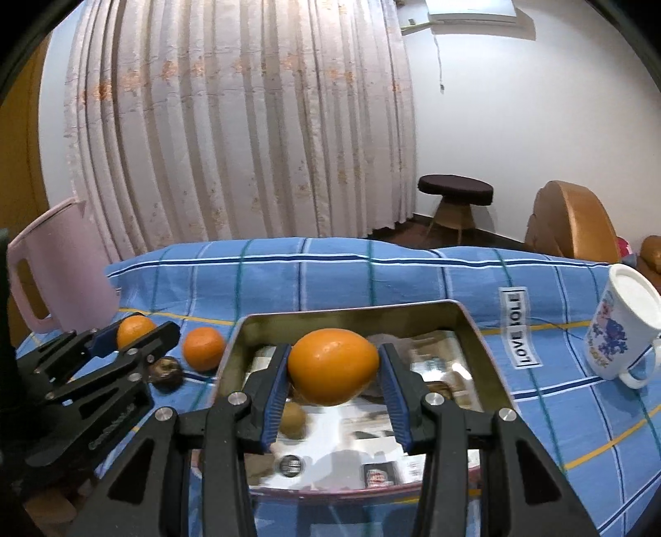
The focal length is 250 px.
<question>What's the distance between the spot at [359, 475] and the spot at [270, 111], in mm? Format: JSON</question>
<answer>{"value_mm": 1355}</answer>
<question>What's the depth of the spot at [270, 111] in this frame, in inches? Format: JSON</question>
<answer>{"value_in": 39.9}</answer>
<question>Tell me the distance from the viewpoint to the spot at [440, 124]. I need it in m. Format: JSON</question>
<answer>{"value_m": 1.806}</answer>
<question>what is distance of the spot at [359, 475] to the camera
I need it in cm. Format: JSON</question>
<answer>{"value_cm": 13.3}</answer>
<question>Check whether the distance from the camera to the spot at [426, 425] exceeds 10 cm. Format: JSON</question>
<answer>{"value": false}</answer>
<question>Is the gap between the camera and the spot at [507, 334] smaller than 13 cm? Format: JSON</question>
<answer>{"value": false}</answer>
